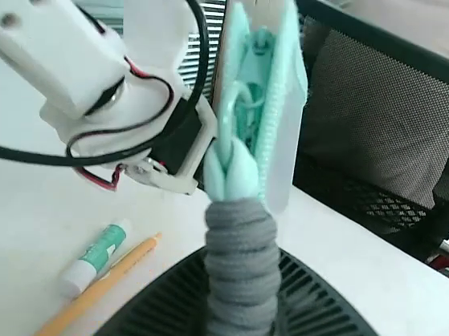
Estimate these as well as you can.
the glue stick at (78, 277) width estimate = 19 mm.
